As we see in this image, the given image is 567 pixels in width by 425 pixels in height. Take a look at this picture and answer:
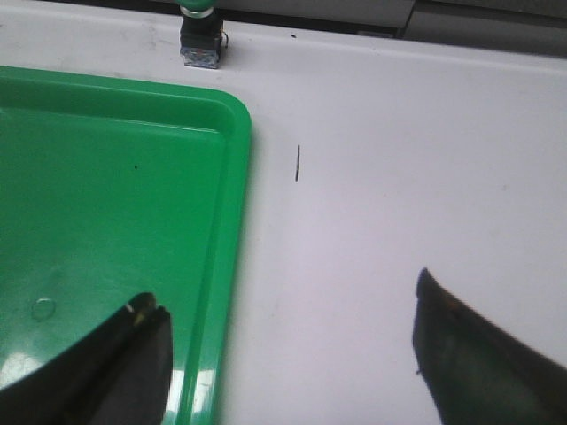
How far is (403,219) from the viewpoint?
0.369m

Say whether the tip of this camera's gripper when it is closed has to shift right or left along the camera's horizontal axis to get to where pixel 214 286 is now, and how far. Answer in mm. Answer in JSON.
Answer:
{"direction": "left", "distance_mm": 48}

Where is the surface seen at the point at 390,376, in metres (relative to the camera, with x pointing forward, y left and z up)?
(0.308, -0.077, -0.122)

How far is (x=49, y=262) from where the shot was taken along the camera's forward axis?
324 mm

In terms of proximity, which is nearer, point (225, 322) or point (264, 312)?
point (225, 322)

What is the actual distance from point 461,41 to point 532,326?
0.306 meters

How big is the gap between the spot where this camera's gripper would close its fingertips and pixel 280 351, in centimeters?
20.6

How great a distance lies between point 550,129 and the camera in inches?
16.91

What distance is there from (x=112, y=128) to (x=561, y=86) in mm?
449

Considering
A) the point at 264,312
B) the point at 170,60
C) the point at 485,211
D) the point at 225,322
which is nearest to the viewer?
the point at 225,322

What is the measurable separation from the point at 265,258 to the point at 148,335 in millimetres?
242

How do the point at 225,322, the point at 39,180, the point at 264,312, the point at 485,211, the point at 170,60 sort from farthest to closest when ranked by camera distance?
the point at 170,60
the point at 485,211
the point at 39,180
the point at 264,312
the point at 225,322

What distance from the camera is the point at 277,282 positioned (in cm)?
33.2

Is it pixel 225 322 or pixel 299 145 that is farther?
pixel 299 145

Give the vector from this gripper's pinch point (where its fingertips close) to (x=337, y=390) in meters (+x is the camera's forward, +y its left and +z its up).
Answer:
(0.185, -0.036, -0.097)

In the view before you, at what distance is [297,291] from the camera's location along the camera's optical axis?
1.084ft

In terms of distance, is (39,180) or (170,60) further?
(170,60)

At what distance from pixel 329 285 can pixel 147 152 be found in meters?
0.189

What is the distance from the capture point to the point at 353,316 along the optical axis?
0.326 m

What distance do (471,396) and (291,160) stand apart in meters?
0.313

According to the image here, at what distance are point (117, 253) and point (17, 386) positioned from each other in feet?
0.886

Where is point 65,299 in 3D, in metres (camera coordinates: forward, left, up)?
(0.312, 0.153, -0.069)

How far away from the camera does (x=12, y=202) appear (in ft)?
1.127

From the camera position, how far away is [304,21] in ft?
1.539

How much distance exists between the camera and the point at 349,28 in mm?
476

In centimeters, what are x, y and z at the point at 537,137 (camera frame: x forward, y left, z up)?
(42.3, -24.6, 6.2)

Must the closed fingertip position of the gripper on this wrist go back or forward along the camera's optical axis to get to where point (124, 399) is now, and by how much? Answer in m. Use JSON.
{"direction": "back", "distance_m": 0.028}
